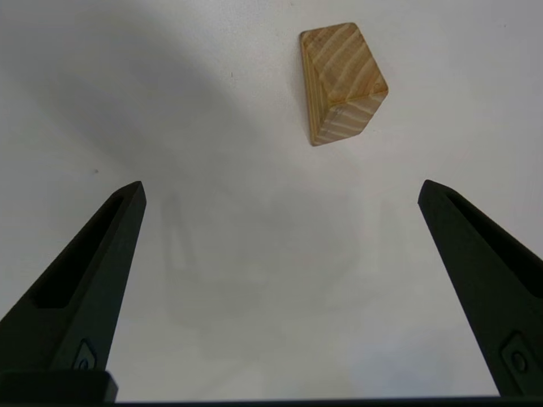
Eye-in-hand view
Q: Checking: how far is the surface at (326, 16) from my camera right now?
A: 5.7 inches
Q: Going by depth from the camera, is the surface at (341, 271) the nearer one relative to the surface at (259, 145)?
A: No
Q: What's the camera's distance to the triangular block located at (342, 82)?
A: 5.5 inches
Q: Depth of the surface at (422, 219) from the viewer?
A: 8.2 inches
